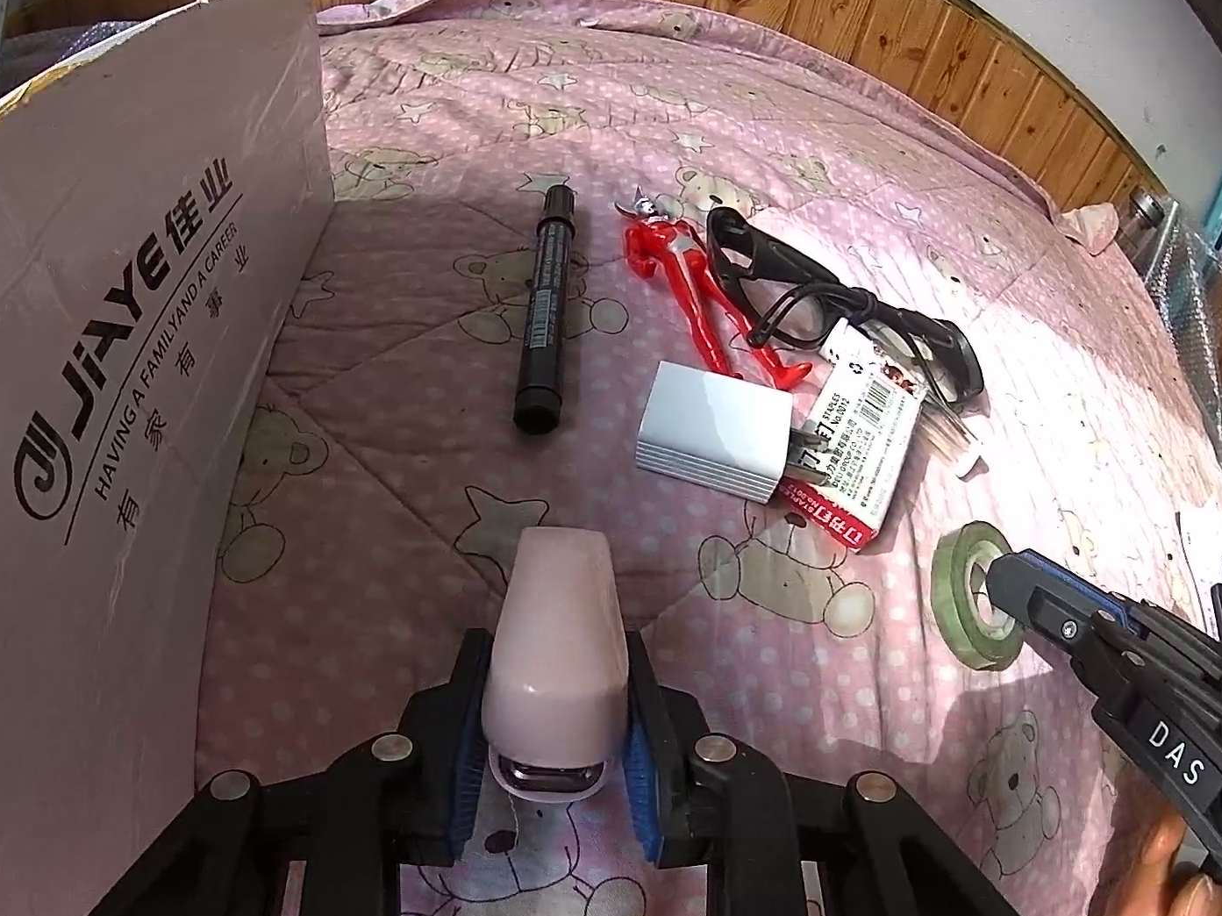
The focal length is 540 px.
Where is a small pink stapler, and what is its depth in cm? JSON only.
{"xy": [557, 658], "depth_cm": 9.1}
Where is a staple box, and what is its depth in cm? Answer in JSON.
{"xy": [860, 447], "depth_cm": 15.4}
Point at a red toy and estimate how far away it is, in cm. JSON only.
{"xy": [684, 289], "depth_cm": 18.9}
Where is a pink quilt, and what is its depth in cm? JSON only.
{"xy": [728, 132], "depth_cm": 29.7}
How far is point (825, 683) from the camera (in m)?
0.131
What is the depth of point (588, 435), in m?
0.161
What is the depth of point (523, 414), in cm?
15.5
